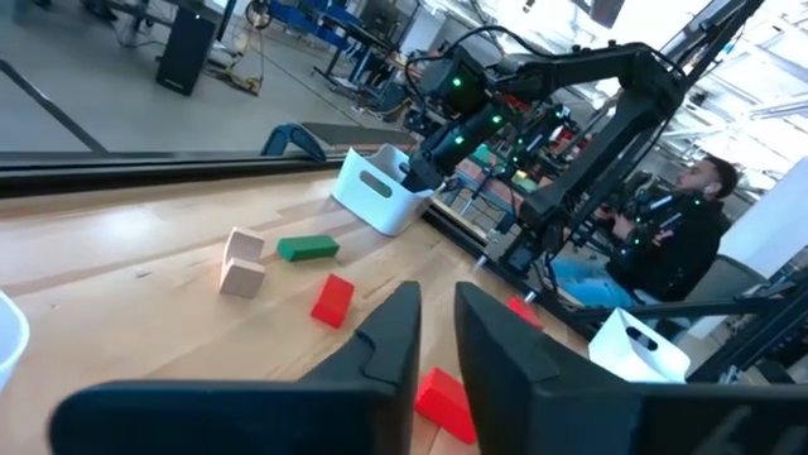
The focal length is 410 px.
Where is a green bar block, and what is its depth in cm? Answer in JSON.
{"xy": [298, 248], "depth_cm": 44.1}
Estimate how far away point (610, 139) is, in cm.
66.2
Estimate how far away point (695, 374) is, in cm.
68.2
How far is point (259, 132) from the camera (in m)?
3.413
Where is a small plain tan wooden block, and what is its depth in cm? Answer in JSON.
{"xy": [243, 272], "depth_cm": 34.3}
